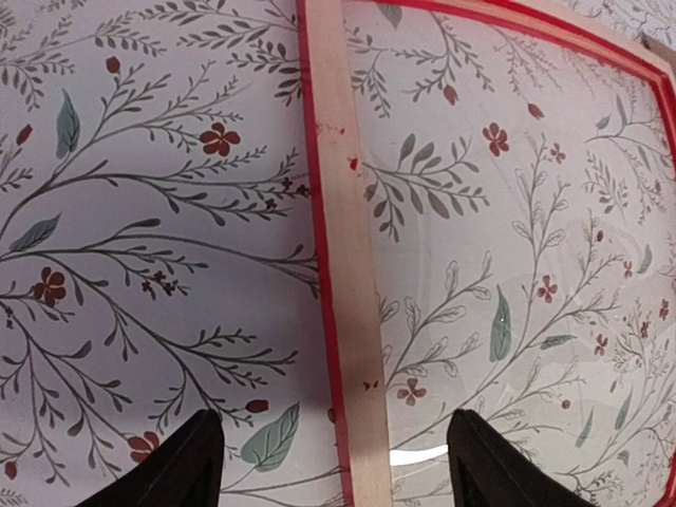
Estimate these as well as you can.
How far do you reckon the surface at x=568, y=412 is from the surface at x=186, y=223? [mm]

Around 215 mm.

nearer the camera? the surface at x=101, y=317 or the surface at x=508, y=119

I'd say the surface at x=101, y=317.

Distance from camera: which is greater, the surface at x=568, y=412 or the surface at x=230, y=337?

I'd go with the surface at x=568, y=412.

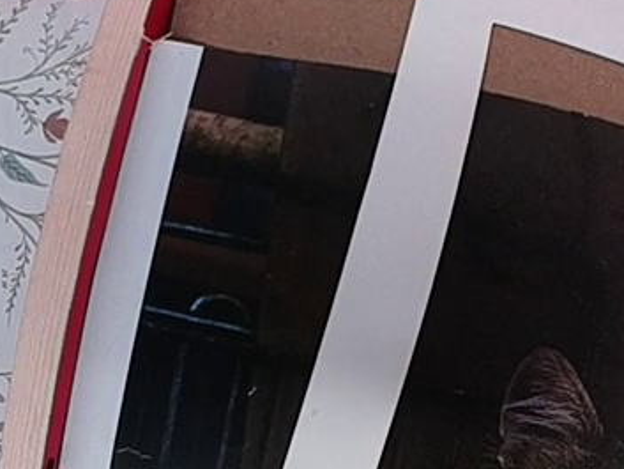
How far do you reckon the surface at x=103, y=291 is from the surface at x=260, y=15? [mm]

Around 99 mm.

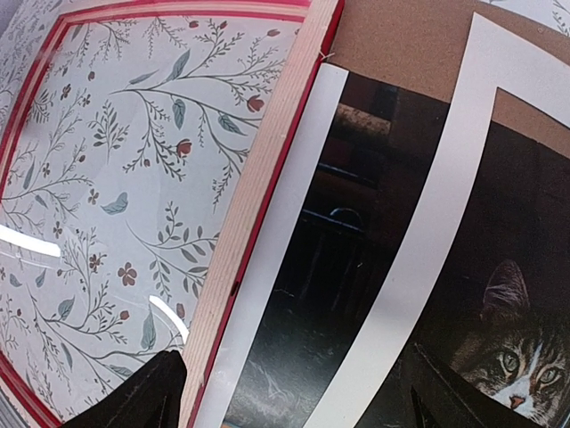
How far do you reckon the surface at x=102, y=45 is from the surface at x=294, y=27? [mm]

Around 188 mm.

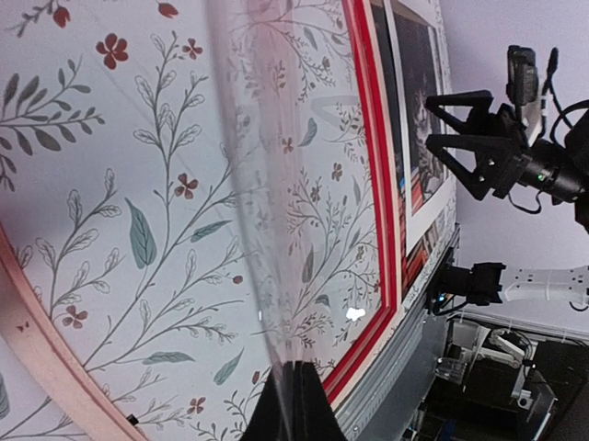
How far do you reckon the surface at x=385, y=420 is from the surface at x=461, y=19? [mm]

Around 904 mm.

